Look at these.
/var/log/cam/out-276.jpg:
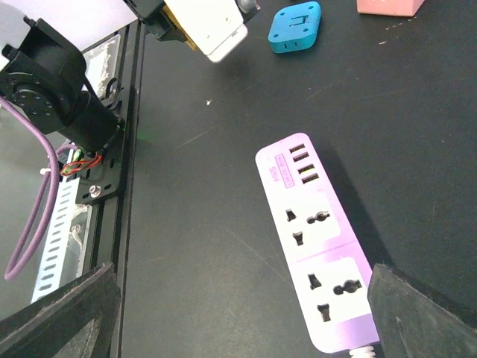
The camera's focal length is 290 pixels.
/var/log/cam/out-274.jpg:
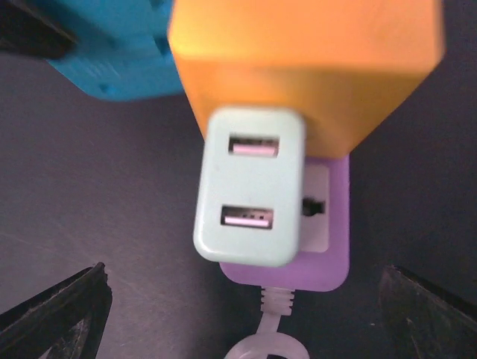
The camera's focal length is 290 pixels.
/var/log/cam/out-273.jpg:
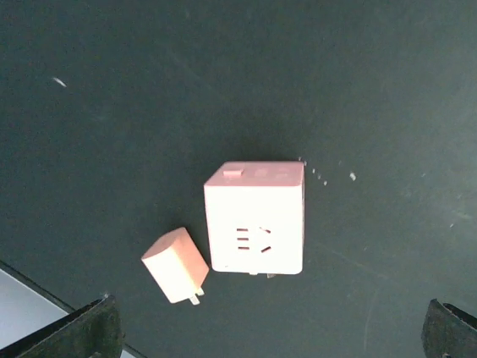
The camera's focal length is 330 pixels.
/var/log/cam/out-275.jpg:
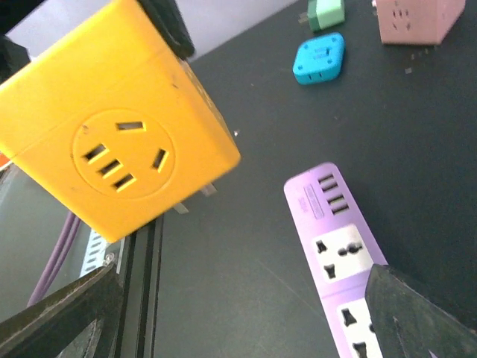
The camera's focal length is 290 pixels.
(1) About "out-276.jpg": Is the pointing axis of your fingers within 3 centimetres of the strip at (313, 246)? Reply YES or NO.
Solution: NO
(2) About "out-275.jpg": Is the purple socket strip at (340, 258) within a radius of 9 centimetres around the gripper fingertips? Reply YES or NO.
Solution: NO
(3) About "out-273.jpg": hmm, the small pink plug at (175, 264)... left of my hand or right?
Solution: left
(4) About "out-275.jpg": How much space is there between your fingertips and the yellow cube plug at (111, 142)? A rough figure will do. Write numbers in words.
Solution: six centimetres
